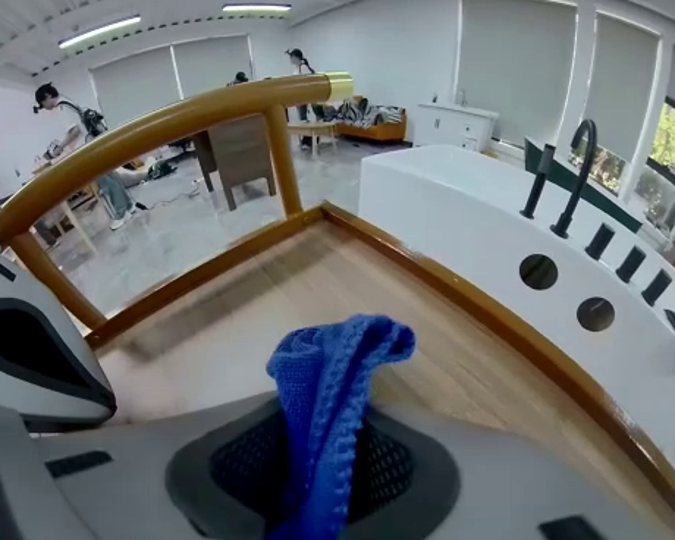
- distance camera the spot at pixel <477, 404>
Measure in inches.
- Roughly 4.0 inches from the viewpoint.
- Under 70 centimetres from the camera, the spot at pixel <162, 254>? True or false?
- false
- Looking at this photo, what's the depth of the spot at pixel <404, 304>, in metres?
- Its depth is about 0.155 metres.
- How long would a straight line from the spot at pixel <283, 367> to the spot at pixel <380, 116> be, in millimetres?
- Approximately 3846 millimetres.
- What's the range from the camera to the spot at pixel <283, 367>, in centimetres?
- I'd estimate 8.6 centimetres.
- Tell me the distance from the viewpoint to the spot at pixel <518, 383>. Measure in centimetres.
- Around 10.7 centimetres.
